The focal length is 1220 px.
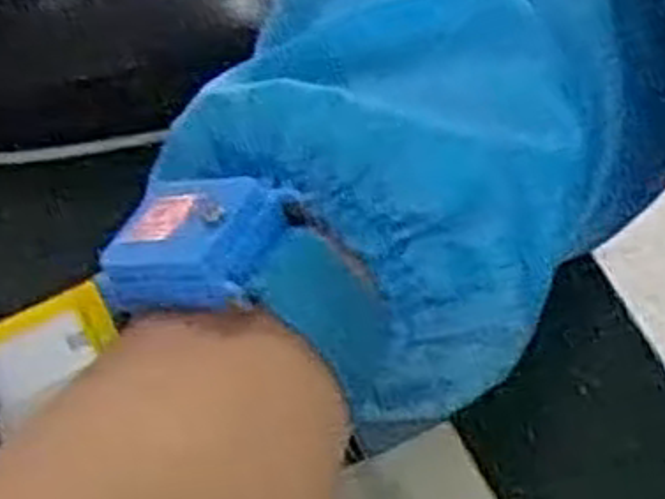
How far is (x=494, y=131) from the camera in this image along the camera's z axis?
0.259 metres

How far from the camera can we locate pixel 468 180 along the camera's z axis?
0.252m

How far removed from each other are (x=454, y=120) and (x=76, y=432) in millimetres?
101

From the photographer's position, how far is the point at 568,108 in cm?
26.6

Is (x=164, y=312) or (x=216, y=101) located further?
(x=216, y=101)

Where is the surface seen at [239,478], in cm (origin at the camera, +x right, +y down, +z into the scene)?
(-1.6, 4.0, 21.5)

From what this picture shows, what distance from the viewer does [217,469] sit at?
214 mm

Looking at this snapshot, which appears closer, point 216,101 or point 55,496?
point 55,496

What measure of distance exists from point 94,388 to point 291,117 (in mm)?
70

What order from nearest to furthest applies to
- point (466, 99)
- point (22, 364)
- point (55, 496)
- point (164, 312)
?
1. point (55, 496)
2. point (164, 312)
3. point (466, 99)
4. point (22, 364)

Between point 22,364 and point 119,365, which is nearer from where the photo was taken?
point 119,365

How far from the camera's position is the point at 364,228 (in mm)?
244

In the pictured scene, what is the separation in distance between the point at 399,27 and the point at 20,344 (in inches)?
5.32

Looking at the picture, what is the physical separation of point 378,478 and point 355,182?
0.082 meters

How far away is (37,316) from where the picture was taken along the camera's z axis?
333 mm

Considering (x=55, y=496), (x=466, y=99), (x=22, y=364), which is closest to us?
(x=55, y=496)

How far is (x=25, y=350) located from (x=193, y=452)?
12.7cm

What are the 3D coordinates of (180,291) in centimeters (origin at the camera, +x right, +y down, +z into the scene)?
(-2.9, 0.8, 23.3)

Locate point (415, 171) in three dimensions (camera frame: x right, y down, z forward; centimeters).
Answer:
(1.7, -1.6, 25.1)

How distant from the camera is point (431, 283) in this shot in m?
0.252

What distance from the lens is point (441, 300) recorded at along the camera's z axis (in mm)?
254

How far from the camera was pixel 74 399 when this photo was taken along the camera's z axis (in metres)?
0.228

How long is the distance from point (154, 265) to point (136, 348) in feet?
0.053
